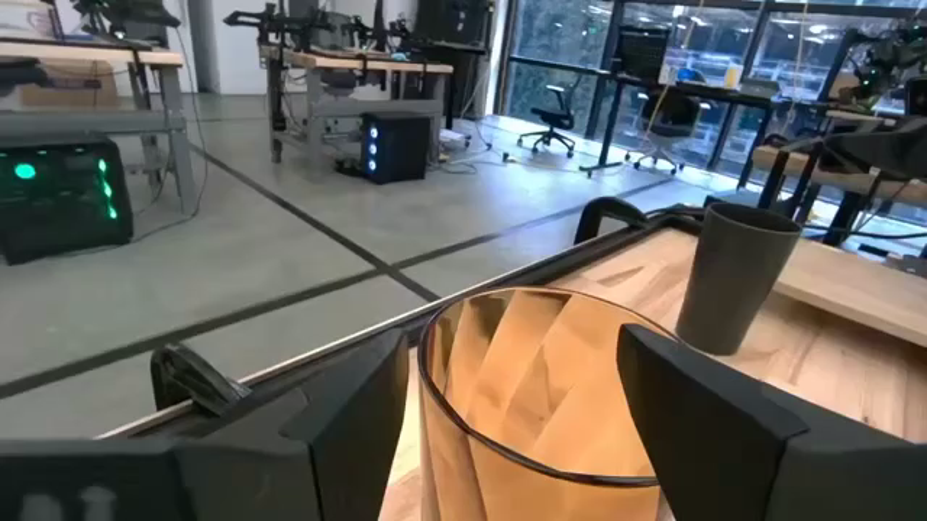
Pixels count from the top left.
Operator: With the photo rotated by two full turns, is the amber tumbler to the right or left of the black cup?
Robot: Left
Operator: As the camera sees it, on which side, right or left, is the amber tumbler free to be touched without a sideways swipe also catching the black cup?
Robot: Left
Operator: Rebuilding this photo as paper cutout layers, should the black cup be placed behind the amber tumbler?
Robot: Yes
